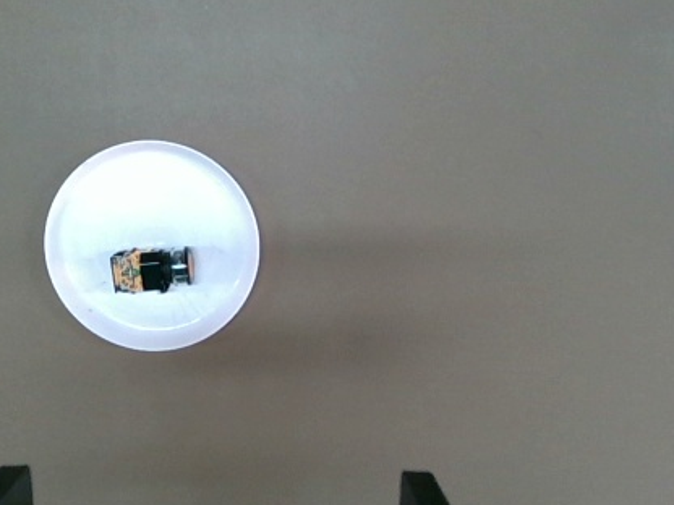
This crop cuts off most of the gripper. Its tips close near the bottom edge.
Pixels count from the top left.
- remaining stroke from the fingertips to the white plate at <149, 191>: 39.8 cm
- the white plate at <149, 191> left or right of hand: Left
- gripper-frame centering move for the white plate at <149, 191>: Left by 8.5 cm / up by 7.3 cm
